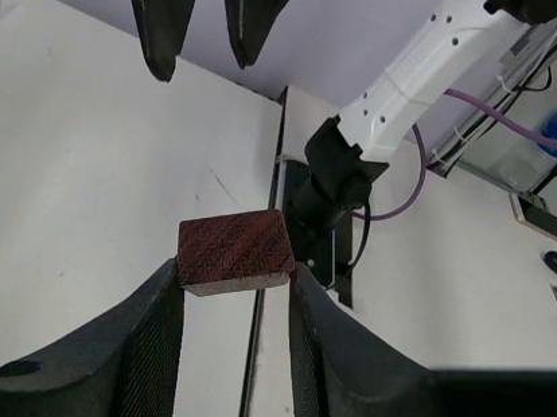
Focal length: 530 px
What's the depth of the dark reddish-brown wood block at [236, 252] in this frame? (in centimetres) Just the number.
14

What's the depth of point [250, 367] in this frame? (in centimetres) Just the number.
52

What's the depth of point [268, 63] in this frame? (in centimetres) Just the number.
84

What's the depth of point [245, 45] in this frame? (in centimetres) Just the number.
18

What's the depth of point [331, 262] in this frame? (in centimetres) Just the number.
65

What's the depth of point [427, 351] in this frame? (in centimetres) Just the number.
66

